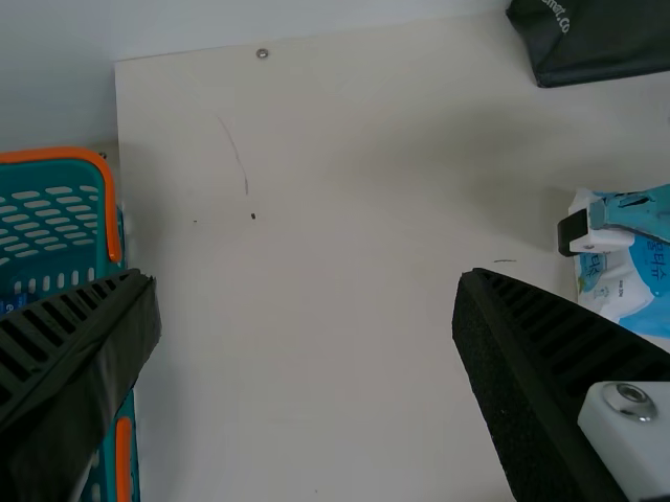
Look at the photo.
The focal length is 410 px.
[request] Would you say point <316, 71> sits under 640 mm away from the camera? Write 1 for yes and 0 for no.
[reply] 1
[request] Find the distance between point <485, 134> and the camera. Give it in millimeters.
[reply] 454 mm
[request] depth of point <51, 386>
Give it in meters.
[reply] 0.072 m
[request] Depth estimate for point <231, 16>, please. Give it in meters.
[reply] 0.448 m
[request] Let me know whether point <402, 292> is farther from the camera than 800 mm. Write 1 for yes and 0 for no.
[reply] 0
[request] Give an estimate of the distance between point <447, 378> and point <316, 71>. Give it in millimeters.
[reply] 362 mm
